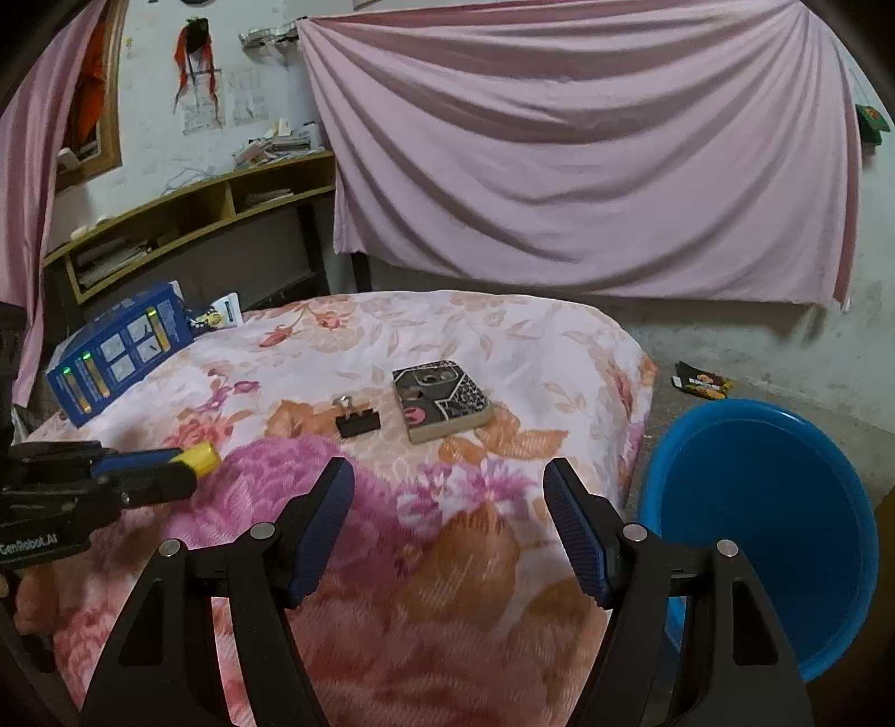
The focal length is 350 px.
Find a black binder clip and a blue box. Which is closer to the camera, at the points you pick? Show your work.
Black binder clip: pixel (356, 423), depth ~ 19.1 cm
Blue box: pixel (160, 336), depth ~ 27.3 cm
Compare the depths: 19.1 < 27.3
Answer: black binder clip
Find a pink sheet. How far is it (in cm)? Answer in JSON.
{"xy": [616, 147], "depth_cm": 68.9}
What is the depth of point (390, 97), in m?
0.84
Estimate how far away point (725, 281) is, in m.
0.69
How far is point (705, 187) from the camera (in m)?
0.60
